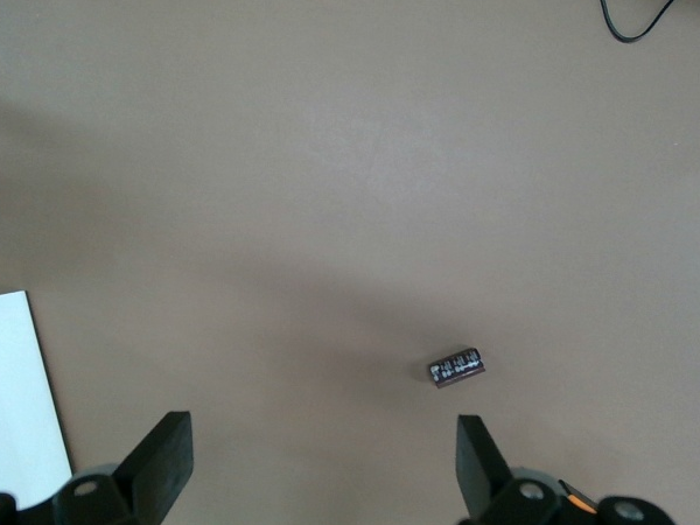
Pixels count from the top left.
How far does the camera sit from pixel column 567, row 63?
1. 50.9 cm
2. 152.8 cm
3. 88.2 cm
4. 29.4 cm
1. 50.9 cm
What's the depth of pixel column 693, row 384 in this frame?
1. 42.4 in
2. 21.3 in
2. 21.3 in
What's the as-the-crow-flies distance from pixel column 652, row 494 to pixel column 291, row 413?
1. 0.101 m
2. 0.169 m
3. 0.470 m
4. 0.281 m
3. 0.470 m
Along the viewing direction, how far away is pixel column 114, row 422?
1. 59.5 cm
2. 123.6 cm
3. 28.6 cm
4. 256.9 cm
1. 59.5 cm
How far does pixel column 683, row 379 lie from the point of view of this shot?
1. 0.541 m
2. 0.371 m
1. 0.541 m
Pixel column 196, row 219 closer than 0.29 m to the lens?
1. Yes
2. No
2. No
